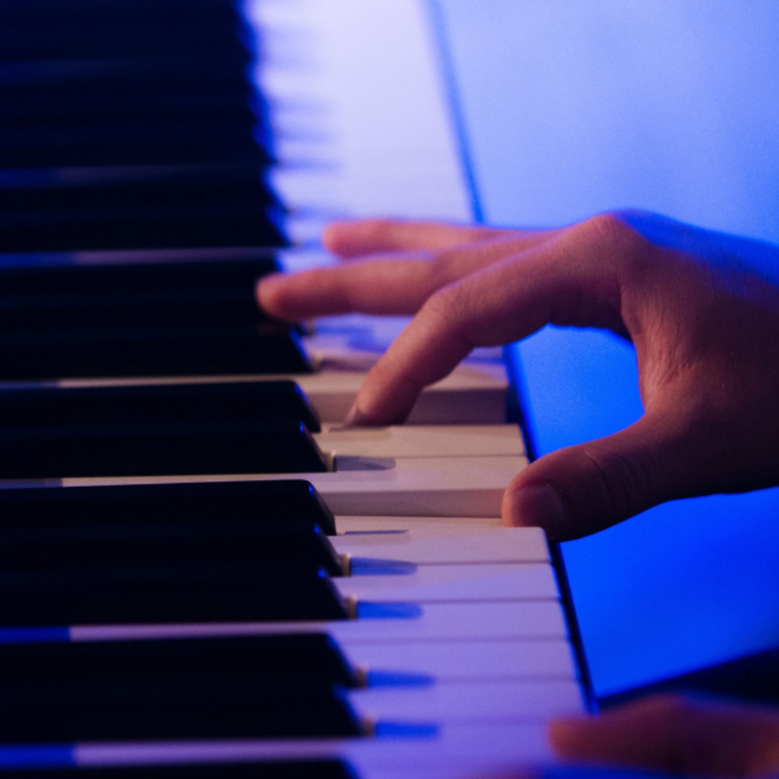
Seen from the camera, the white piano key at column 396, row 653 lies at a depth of 34.0 centimetres.
